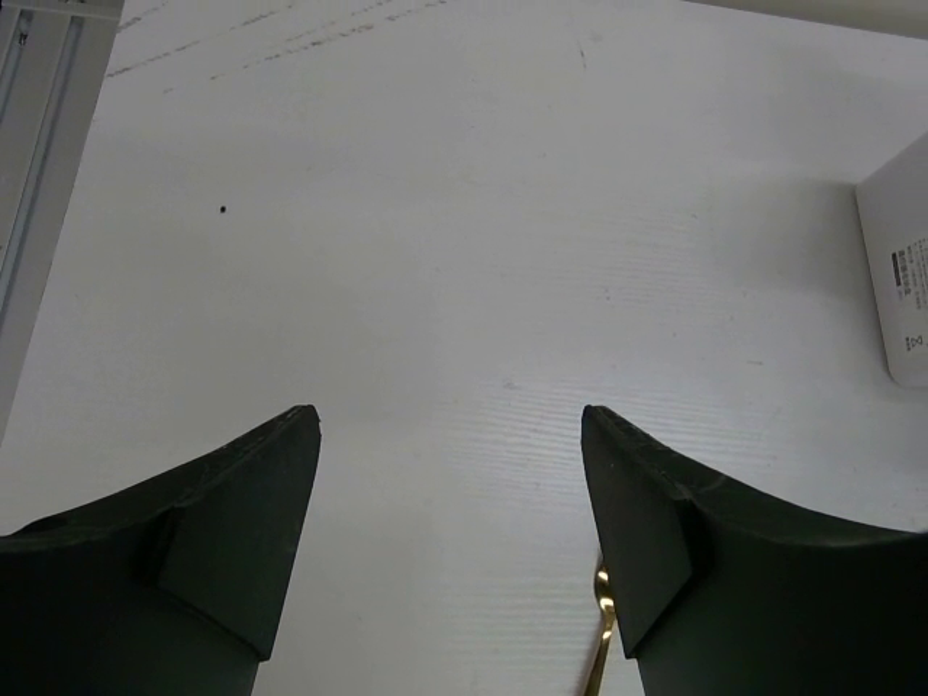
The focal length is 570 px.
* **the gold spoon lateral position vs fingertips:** right 7.5 cm
